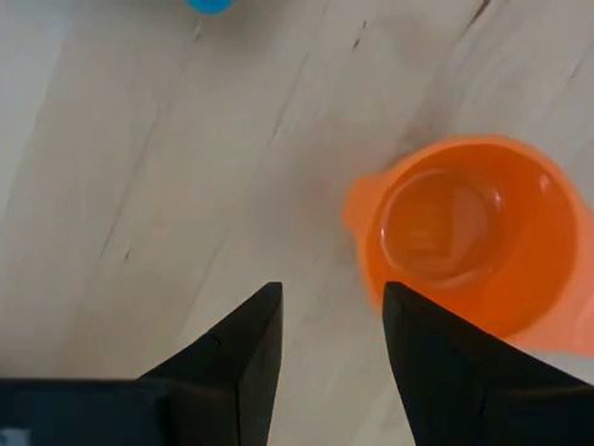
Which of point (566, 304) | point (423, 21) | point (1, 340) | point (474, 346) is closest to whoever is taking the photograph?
point (474, 346)

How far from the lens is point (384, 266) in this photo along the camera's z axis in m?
0.16

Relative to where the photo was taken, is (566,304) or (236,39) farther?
(236,39)

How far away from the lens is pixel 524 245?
0.465ft

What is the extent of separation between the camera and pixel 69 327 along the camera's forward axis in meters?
0.18

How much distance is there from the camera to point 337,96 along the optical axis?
0.16m

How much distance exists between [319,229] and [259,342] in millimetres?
102

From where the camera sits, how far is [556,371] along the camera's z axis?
62 millimetres

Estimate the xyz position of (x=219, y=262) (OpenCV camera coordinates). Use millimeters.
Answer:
(-33, 17, 172)

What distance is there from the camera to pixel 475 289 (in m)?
0.15

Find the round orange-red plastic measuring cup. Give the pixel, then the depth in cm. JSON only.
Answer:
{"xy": [475, 236], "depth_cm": 15.7}

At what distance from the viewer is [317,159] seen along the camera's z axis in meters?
0.17

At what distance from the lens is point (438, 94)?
0.528 feet

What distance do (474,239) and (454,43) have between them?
3.05 inches

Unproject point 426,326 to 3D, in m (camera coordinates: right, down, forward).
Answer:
(0.025, 0.020, 0.078)

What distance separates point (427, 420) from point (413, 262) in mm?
88
